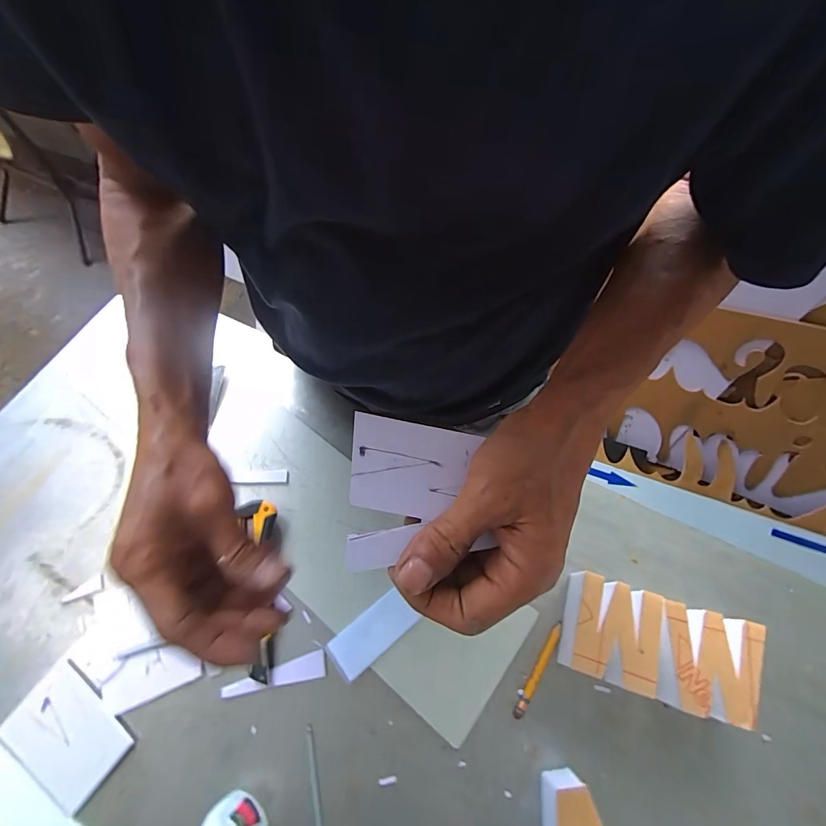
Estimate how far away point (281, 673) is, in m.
0.384
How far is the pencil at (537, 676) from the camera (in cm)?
38.4
